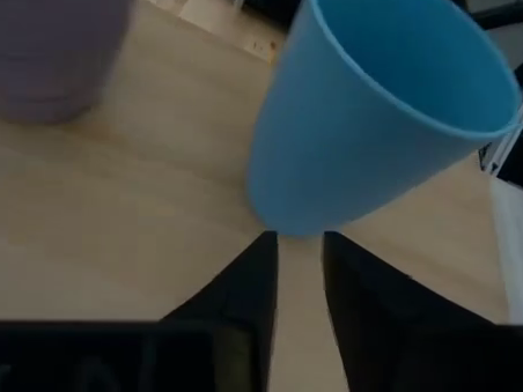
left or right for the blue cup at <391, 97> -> I'd say right.
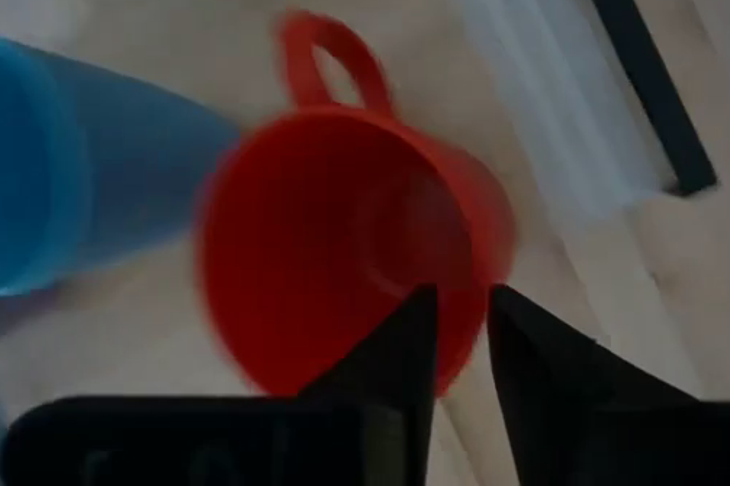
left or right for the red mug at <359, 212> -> I'd say left.
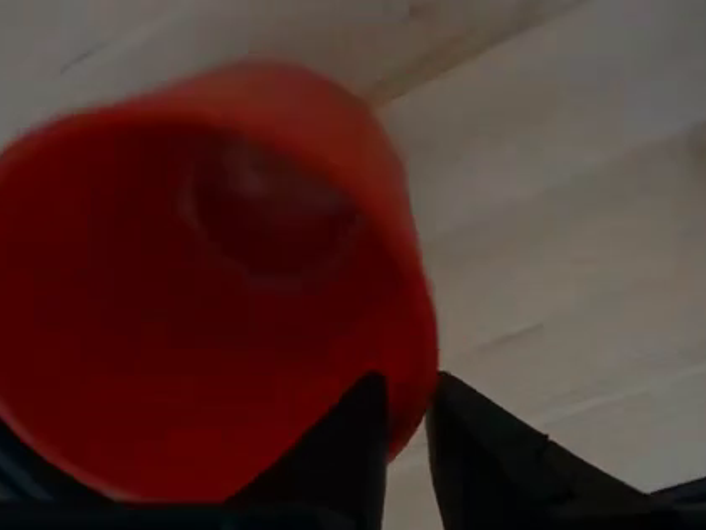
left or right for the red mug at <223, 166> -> I'd say left.
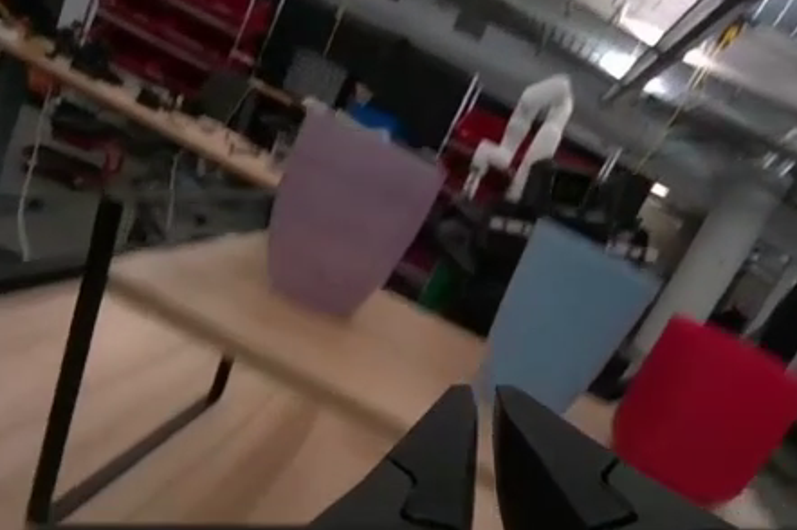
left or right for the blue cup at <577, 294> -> I'd say right.
